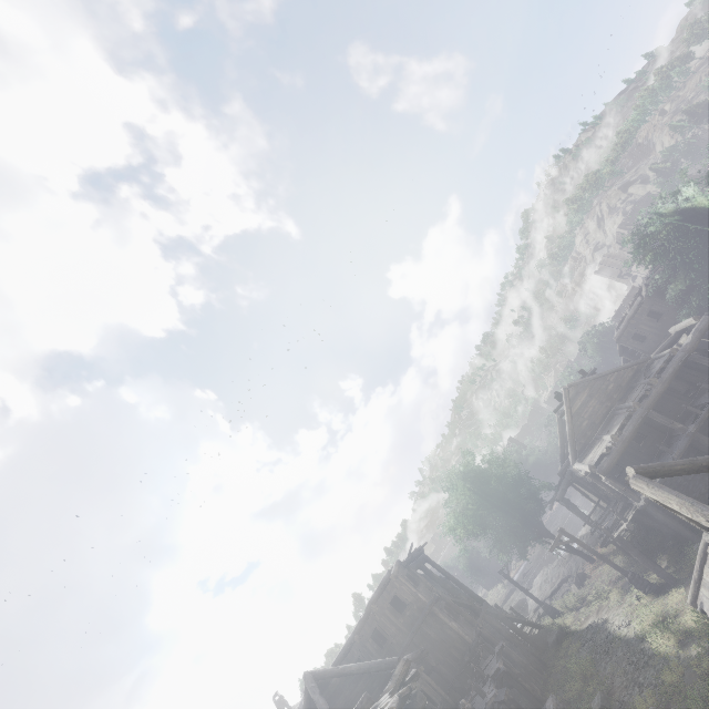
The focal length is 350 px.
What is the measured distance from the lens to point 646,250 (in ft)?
88.7

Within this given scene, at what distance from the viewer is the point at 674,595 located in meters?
16.5

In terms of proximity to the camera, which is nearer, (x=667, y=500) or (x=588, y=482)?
(x=667, y=500)

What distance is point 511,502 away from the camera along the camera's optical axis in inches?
1235

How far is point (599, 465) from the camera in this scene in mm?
20484

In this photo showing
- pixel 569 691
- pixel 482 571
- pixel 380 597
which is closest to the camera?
pixel 569 691

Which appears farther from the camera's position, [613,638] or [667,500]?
[613,638]

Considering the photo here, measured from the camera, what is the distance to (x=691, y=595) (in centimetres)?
1227

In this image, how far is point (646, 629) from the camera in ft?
50.7

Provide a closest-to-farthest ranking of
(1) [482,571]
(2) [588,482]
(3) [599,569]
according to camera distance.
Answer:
(2) [588,482], (3) [599,569], (1) [482,571]

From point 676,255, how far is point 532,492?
21.0 meters

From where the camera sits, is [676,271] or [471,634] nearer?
[471,634]

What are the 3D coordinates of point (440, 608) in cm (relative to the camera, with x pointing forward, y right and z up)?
(2148, 520, -1541)

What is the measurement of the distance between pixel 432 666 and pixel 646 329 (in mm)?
29710

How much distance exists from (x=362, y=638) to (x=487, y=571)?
55844 millimetres

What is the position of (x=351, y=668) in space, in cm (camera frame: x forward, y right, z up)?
(1755, -14, -1555)

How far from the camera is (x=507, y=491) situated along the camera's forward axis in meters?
30.9

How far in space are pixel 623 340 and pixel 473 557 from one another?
54.0 m

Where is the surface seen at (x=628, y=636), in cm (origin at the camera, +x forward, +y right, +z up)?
(1731, 1339, -1377)

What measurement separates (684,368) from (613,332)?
5380 cm

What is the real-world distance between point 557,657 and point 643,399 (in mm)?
16443

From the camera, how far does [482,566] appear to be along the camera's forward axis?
66938mm

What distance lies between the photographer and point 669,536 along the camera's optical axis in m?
20.9
